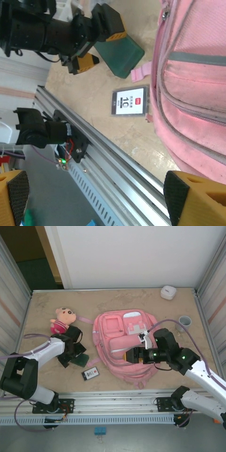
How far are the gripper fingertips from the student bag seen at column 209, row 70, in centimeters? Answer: ~15.0 cm
